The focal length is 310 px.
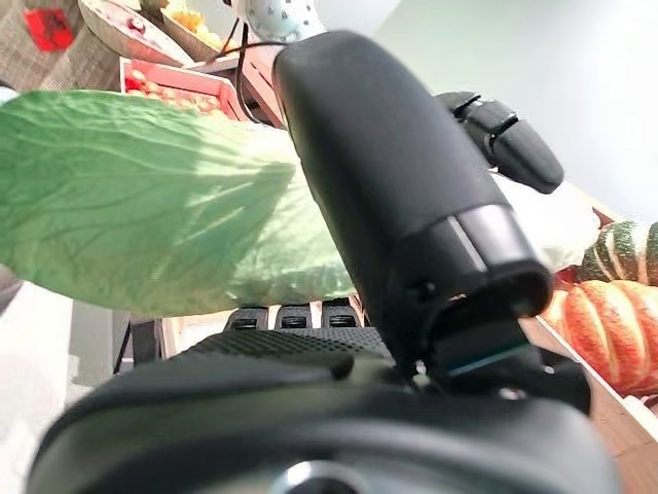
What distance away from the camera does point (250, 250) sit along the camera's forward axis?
0.117 meters

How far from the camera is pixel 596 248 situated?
513mm

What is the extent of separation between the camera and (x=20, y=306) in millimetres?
733
